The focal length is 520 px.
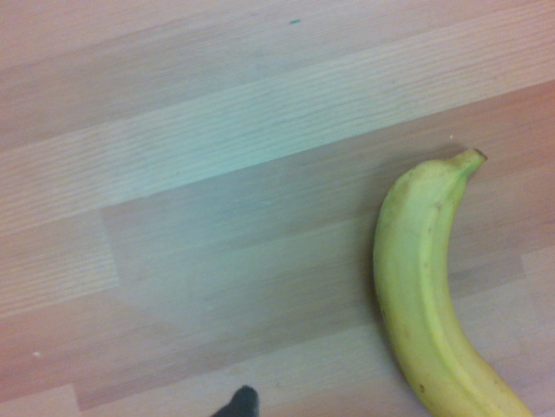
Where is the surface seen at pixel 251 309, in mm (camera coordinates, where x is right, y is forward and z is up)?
(-13, 255, -52)

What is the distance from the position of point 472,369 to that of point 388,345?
0.138 ft

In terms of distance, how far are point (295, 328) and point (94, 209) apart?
113 mm

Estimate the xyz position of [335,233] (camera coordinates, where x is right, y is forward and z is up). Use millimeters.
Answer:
(28, 258, -15)

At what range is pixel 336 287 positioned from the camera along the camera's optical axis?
0.256 metres

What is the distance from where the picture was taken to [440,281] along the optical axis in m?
0.228

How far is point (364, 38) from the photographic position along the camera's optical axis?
0.857 feet

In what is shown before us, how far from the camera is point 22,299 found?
25.4cm

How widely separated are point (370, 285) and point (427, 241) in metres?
0.043

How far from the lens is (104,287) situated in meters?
0.254

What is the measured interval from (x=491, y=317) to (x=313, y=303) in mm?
87

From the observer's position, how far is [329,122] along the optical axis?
0.854 ft

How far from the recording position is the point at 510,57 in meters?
0.263

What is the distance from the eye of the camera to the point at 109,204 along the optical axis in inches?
10.06

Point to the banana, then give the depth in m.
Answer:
(430, 300), 0.225 m
